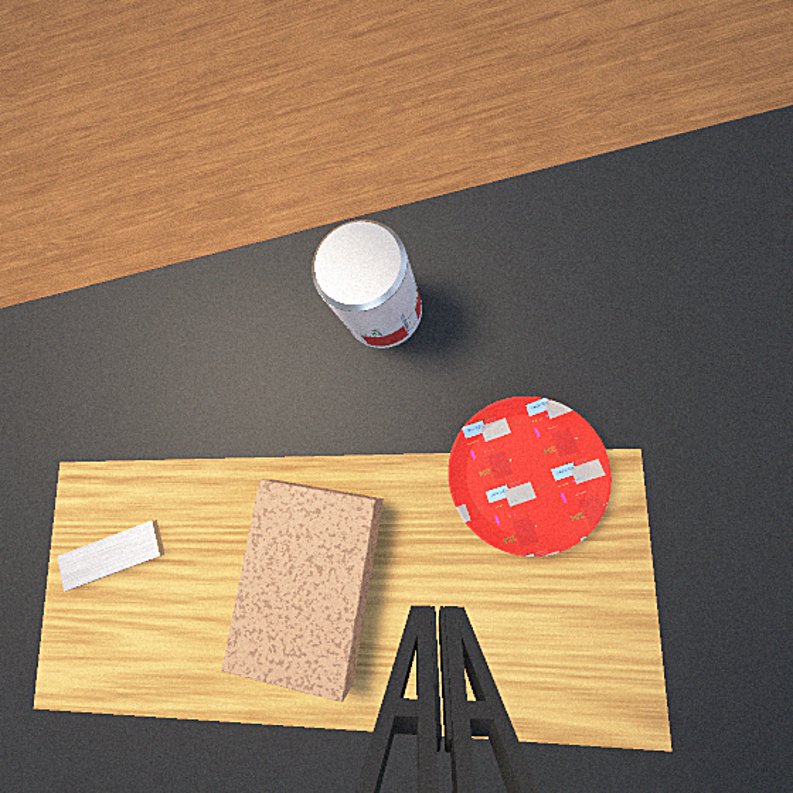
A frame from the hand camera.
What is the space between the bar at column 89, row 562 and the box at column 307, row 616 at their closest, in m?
0.095
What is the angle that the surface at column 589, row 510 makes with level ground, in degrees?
29
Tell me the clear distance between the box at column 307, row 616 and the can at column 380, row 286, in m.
0.137
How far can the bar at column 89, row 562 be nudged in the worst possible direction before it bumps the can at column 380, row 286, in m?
0.261
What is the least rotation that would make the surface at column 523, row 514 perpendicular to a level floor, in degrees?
90
